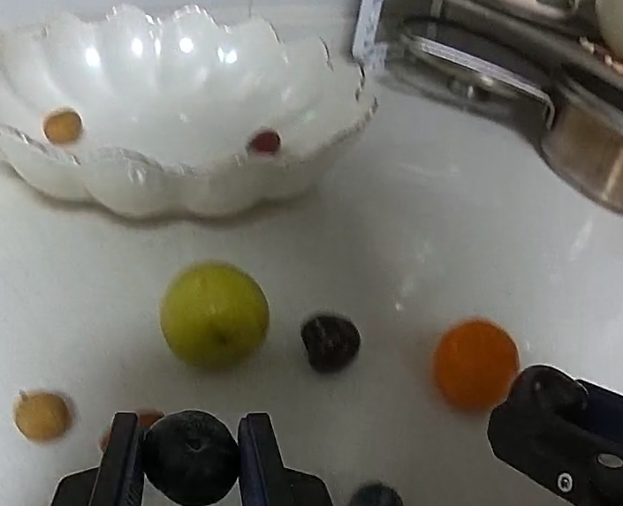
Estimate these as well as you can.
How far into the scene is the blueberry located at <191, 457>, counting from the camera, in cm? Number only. 10.7
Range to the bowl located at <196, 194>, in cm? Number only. 27.9
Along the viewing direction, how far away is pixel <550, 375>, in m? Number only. 0.156
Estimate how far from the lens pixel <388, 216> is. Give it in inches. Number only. 14.9
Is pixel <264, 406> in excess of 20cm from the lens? Yes.
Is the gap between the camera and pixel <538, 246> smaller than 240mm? No.
